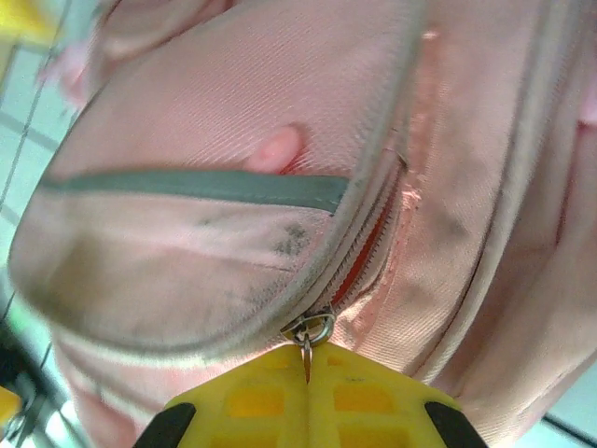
At what distance from the camera does the spot at pixel <214, 110> appear? Tell me briefly. -> I'd estimate 140 mm.
At what distance from the camera does the spot at pixel <318, 105> appear? Tell me briefly. -> I'd estimate 119 mm.
At what distance from the camera does the spot at pixel <565, 399> appear? Tell me briefly. -> I'd estimate 156 mm.
At what distance from the camera does the spot at pixel <225, 383> appear? Tell me briefly. -> I'd estimate 71 mm.
